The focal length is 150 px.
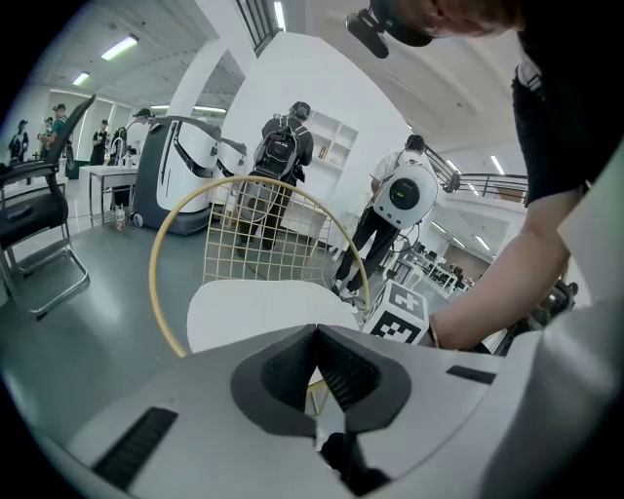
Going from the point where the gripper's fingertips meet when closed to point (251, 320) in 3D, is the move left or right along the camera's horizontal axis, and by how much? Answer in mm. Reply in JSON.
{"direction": "left", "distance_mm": 148}

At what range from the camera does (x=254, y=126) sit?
176.5 cm

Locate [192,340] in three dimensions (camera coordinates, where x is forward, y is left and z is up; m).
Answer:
(0.173, 0.195, -0.144)

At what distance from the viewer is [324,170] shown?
81.59 inches

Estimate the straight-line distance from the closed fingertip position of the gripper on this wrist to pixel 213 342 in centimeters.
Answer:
22.3

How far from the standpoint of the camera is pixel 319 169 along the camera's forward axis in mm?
2064

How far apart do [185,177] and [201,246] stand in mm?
647

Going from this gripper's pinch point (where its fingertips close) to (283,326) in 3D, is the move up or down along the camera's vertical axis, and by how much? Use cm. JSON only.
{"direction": "down", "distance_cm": 12.6}

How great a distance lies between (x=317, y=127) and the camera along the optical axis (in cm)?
181.3

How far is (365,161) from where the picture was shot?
204.0 cm

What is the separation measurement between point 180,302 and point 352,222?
2.072 metres

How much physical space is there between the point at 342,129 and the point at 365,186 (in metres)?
0.965

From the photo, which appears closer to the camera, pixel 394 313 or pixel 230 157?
pixel 394 313

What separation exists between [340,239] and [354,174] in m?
1.078

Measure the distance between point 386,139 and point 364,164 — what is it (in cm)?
61.5

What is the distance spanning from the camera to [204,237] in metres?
1.362

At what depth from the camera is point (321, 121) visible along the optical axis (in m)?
1.775

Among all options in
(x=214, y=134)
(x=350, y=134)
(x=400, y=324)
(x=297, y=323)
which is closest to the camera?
(x=400, y=324)

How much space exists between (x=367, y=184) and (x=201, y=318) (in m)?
2.527

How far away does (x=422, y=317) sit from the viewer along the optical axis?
5.62 inches

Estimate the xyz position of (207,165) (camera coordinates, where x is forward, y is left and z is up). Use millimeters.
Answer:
(1107, 1032, 822)

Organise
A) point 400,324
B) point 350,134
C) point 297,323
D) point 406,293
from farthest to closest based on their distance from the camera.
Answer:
point 350,134 → point 297,323 → point 406,293 → point 400,324

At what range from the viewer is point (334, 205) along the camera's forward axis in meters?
2.264

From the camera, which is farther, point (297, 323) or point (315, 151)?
point (315, 151)

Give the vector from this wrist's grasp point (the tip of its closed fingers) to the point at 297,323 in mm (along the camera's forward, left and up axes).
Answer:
(245, 52, -132)

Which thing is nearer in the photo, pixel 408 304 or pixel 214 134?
pixel 408 304

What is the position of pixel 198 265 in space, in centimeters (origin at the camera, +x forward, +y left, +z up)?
(103.1, 96.5, -12.2)
